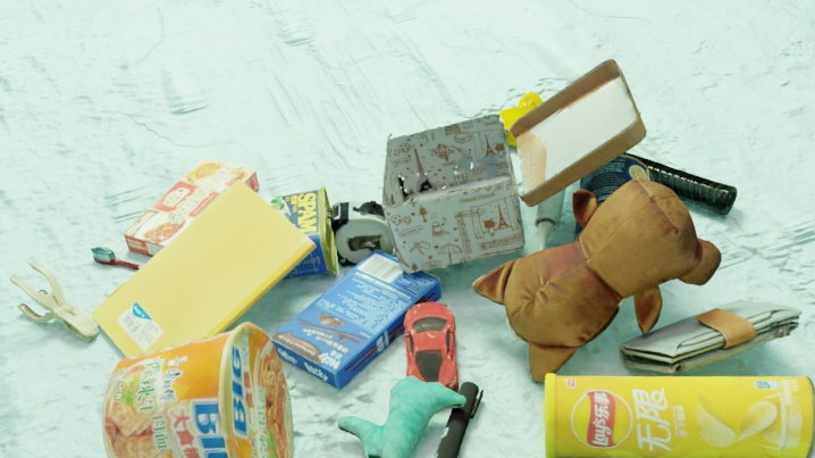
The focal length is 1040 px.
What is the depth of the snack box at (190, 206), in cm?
115.6
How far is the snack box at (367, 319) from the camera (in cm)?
100.5
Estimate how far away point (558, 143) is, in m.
0.985
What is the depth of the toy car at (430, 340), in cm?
95.7
